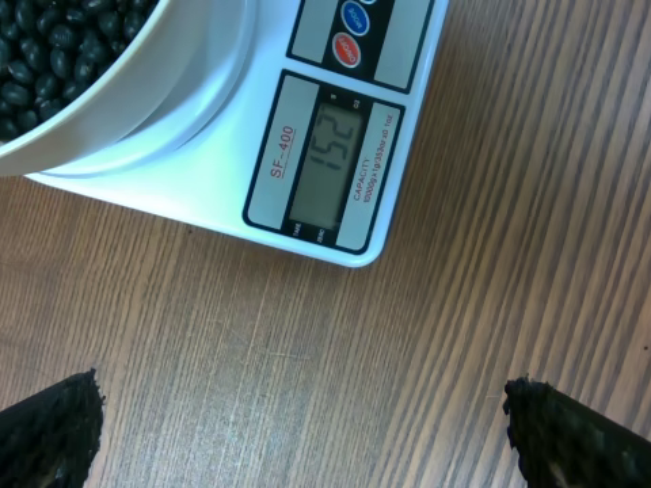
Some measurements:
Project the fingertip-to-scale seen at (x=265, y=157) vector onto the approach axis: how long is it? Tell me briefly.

Approximately 112 millimeters.

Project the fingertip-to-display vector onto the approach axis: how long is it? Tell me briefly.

Approximately 114 millimeters.

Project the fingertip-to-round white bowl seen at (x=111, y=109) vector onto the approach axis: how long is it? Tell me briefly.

Approximately 49 millimeters.

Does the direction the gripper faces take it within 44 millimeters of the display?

Yes.

